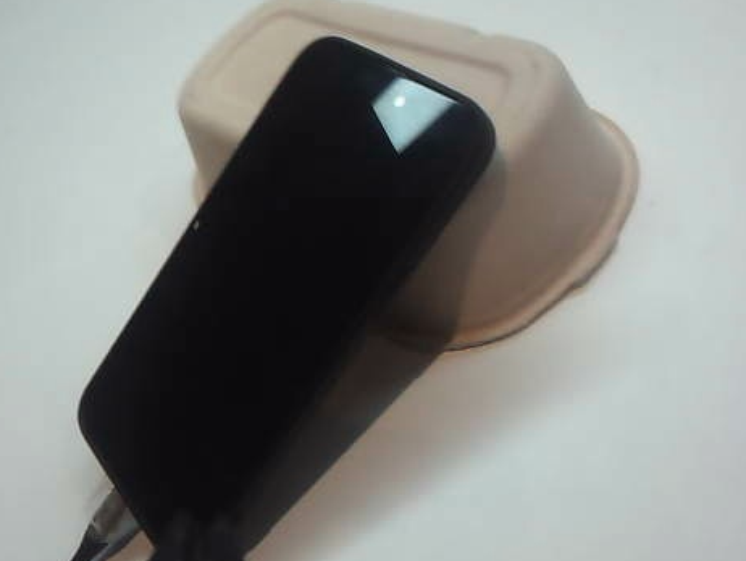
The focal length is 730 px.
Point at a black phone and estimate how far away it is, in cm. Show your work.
Location: (362, 156)
Endpoints: (140, 525), (407, 69)
Span in pixels = sqrt((407 - 140)^2 + (525 - 69)^2) = 528 px
Physical span: about 16.2 cm
Depth = focal length * physical span / span in pixels = 730 * 16.2 / 528 = 22.4 cm
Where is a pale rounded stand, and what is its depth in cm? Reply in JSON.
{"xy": [538, 225], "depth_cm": 22.6}
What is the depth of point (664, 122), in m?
0.261
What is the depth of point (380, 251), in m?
0.206
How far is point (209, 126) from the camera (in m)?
0.288
